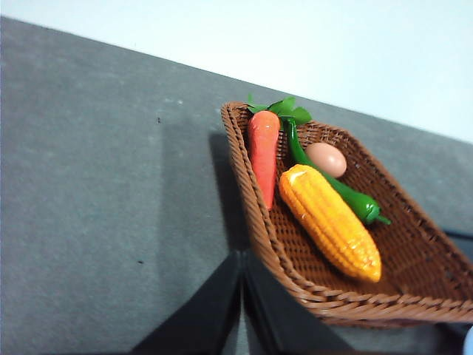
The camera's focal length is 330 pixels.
- Is the carrot seen at 263,151 within 2 centimeters of the gripper's line of approach? (Y/N)
= N
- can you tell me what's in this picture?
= a brown woven basket holding a carrot, an ear of corn, an egg and a long green vegetable sits on a dark grey surface, with dark gripper fingers at the bottom.
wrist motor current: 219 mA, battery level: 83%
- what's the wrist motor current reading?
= the wrist motor current is 219 mA.
- Would moving the gripper 7 centimeters in its pointing direction leave it still before the corn seen at 330,221? (Y/N)
= Y
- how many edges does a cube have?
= twelve edges
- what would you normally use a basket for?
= holding or carrying things
- How far must I push the gripper forward so the fingertips line up with the brown wicker basket seen at 414,243 (centimetres)? Roughly is fine.
= 18
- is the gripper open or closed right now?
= it looks closed or very nearly so, with the dark fingertips almost touching.
- How far am I from the tan egg seen at 326,158, measured at the fingertips (centimetres)? Roughly is fine.
= 32
